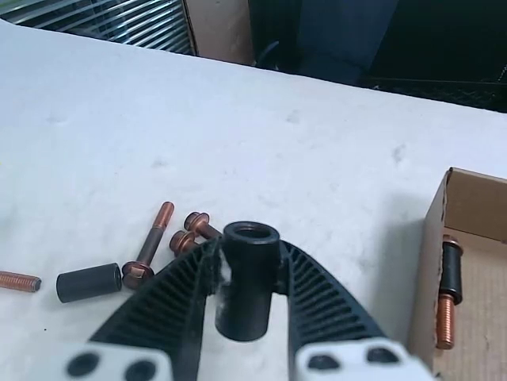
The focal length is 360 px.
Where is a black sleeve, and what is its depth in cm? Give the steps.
Location: (246, 289)
Edge pixels: (244, 341), (253, 222)
Apparent size = √((253 - 244)² + (341 - 222)²) = 119 px
True size ≈ 4.4 cm
Depth = focal length · true size / apparent size = 360 · 4.4 / 119 = 13.3 cm
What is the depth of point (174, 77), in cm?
44.8
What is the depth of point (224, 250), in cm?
12.7
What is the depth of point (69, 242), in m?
0.25
